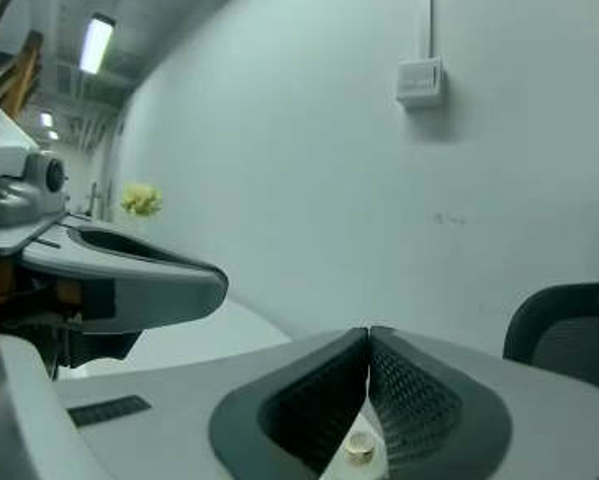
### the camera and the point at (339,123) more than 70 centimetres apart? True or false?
False.

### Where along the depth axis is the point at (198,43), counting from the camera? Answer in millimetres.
About 1222 millimetres.

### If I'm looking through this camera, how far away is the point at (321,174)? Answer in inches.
About 21.6 inches.

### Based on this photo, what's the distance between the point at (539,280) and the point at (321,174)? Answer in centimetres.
About 47.4 centimetres.

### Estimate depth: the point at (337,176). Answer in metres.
About 0.516 metres.

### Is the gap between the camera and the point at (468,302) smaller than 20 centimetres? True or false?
False.

